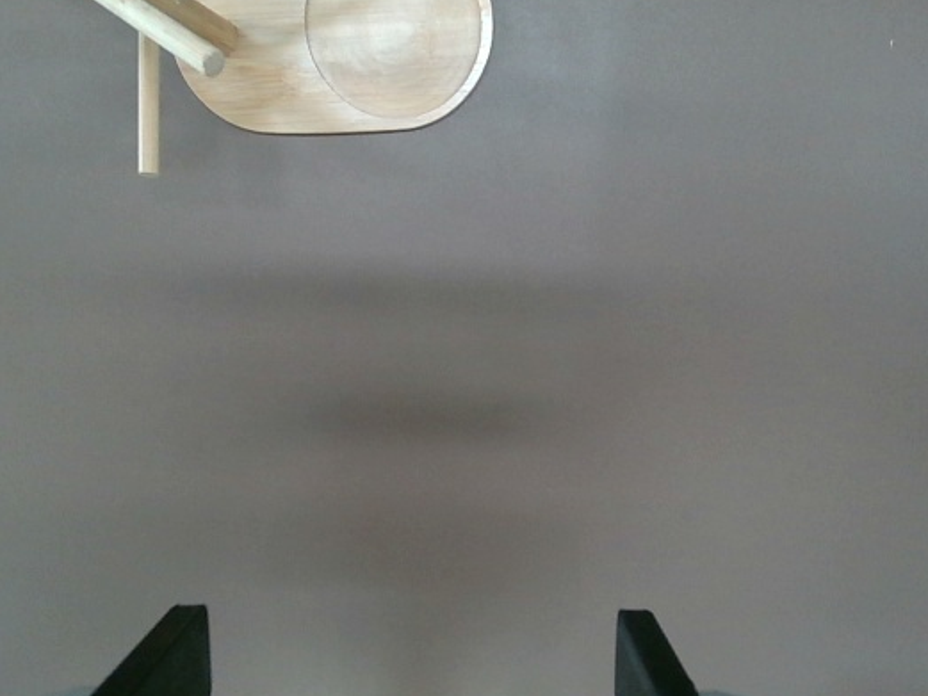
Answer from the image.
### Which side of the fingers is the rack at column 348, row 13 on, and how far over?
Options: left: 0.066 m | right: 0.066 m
left: 0.066 m

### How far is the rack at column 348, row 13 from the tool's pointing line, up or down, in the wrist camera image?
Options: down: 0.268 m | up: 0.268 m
up: 0.268 m

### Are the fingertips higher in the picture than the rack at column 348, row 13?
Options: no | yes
no

